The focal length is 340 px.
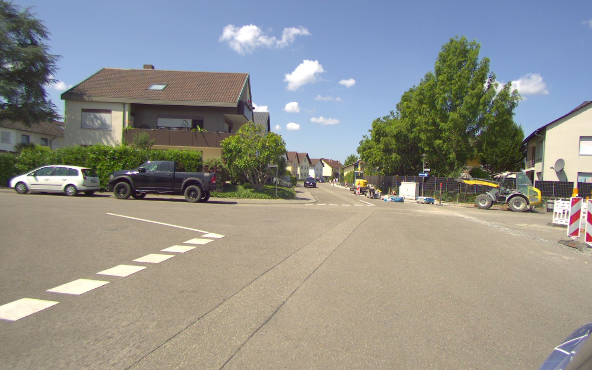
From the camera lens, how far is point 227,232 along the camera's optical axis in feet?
26.8

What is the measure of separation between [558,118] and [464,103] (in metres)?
7.33

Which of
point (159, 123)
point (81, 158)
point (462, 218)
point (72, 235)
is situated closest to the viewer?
point (72, 235)

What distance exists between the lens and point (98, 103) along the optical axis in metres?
26.8

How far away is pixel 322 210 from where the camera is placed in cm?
1494

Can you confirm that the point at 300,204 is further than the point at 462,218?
Yes

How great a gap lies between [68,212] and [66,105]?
20621 millimetres

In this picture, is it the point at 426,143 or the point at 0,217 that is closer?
the point at 0,217

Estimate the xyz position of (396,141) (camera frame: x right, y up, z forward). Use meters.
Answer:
(9.89, 4.07, 33.34)

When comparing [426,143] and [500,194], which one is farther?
[426,143]

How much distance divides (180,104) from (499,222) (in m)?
24.1

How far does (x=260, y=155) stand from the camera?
70.9 ft

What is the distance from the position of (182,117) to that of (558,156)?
101 feet

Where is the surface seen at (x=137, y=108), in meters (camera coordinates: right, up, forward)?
(-13.17, 6.07, 27.98)

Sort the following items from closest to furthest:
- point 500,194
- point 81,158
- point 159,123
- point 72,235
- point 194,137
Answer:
point 72,235 < point 81,158 < point 500,194 < point 194,137 < point 159,123

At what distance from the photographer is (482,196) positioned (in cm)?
2258

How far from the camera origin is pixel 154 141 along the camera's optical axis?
75.4 feet

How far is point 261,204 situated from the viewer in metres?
17.3

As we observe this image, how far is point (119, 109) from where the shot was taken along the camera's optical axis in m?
26.8

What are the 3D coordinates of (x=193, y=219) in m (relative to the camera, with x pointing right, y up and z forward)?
(-3.06, -0.99, 10.13)

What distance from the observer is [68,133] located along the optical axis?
1058 inches

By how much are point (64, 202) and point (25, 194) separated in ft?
17.3

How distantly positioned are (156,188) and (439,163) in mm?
29585
